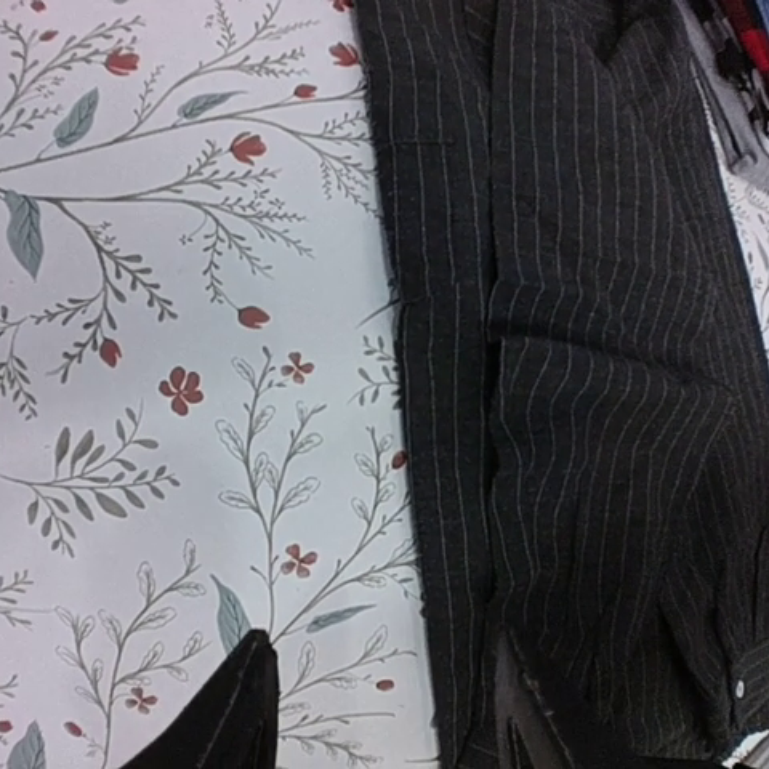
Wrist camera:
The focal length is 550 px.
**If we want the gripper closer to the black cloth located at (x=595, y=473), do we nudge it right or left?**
right

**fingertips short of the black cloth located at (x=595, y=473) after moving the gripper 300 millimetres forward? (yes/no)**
No

